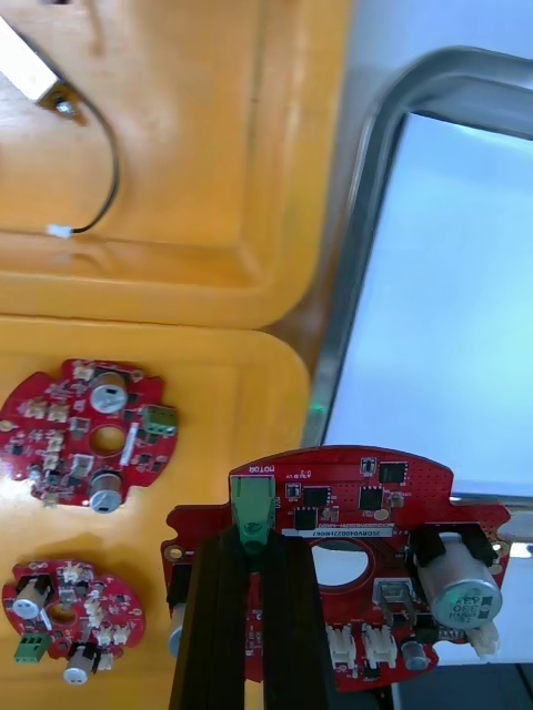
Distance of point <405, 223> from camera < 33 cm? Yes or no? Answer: Yes
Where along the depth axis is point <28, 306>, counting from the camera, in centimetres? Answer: 15.1 cm from the camera.
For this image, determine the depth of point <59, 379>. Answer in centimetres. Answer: Point <59, 379> sits about 21.7 cm away.
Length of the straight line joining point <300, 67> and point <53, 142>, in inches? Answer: ~4.6 in
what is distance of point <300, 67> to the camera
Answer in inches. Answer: Its depth is about 5.3 in.
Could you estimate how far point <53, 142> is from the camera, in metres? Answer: Approximately 0.191 m.
